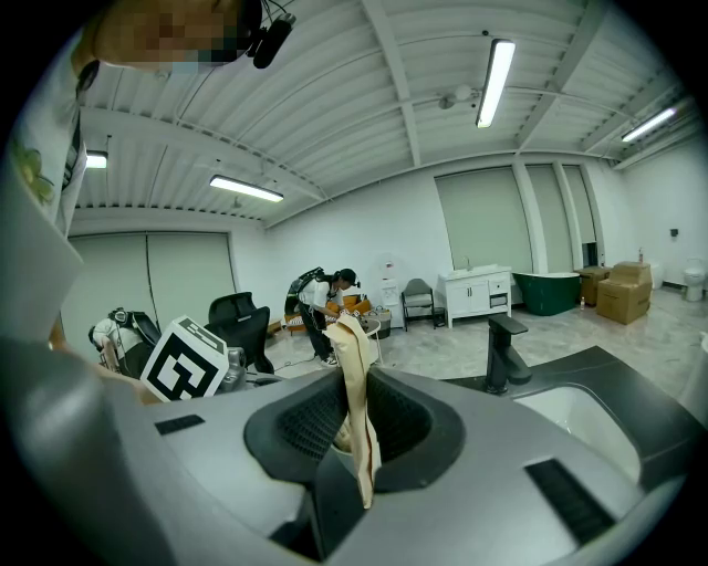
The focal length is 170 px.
(1) The spot at pixel (291, 171) and the spot at pixel (301, 212): which one is nearer to the camera?
Solution: The spot at pixel (291, 171) is the nearer one.
(2) Tell me how far it is between the spot at pixel (477, 286) and the spot at pixel (451, 205). Use feet.
Solution: Close to 5.3 ft.
(3) Depth reading at the spot at pixel (412, 163) (feet)?
Solution: 8.6 ft, roughly.
(4) Estimate how far from the lens the spot at pixel (305, 347) is. Use feet.
Solution: It's about 9.4 ft away.
(5) depth check: the spot at pixel (451, 205) beyond the spot at pixel (477, 286)? (yes/no)
Solution: Yes
